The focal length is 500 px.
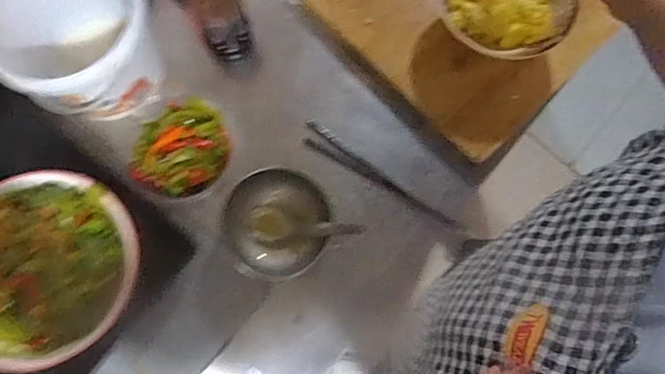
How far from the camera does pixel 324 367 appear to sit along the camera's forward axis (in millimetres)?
607

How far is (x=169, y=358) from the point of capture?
57.7 cm

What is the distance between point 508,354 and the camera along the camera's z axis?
0.254 m

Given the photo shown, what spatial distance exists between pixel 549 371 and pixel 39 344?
47.8cm

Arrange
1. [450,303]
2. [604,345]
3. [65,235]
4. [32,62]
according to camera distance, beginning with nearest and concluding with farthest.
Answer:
[604,345] → [450,303] → [65,235] → [32,62]

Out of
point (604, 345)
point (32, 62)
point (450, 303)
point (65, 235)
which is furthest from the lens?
point (32, 62)

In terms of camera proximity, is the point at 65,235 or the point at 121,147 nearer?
the point at 65,235

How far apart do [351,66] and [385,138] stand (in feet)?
0.348

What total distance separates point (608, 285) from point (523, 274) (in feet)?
0.185

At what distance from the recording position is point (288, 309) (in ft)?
1.994

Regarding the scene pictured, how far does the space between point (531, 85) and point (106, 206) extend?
53.0cm

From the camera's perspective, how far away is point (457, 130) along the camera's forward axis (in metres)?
0.646

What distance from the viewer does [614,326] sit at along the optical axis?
0.222 metres

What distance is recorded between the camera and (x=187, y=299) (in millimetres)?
585

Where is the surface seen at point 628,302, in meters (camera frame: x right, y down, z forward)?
(0.133, 0.052, 0.225)

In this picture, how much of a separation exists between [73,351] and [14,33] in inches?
14.08

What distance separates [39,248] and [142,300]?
0.130 metres

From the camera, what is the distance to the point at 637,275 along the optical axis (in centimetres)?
23.1

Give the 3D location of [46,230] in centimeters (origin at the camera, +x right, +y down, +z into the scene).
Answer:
(-28.1, 4.3, 49.1)

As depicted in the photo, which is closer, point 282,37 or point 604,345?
point 604,345

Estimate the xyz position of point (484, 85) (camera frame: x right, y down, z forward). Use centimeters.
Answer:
(19.5, -13.1, 64.3)

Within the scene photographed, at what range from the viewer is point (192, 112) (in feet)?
2.003

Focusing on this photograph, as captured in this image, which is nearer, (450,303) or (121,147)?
(450,303)
